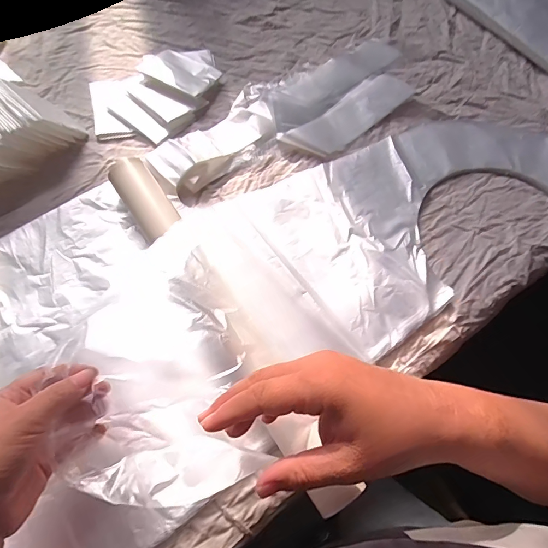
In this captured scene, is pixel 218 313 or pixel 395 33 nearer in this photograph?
pixel 218 313

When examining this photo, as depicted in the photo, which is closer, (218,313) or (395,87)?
(218,313)

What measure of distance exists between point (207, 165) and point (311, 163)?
0.388 ft

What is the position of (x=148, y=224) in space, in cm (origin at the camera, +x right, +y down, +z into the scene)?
(-11.9, -4.7, 39.2)

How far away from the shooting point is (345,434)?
8.73 inches

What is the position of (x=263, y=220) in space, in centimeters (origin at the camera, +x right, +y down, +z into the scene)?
(-1.1, -5.5, 42.8)

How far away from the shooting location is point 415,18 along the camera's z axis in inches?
23.47

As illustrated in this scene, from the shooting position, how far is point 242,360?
1.010ft

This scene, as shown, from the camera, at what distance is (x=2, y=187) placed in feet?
1.425

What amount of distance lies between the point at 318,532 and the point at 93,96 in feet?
1.714

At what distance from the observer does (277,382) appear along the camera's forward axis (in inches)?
9.03

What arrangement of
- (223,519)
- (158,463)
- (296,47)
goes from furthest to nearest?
(296,47) > (223,519) > (158,463)

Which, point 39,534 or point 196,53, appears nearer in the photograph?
point 39,534

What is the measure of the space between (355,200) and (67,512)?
38.5 cm

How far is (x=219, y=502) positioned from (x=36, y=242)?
0.294 meters

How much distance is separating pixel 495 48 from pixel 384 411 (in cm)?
58.1

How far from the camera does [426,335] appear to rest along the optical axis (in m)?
0.396

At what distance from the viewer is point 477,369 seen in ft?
3.300

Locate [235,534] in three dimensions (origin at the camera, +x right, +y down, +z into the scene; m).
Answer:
(-0.030, 0.201, 0.317)

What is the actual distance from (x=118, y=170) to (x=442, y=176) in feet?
1.152

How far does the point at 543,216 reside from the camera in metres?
0.464

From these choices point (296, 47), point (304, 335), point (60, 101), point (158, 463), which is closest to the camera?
point (158, 463)

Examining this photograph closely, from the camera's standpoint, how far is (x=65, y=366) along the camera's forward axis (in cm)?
29.2
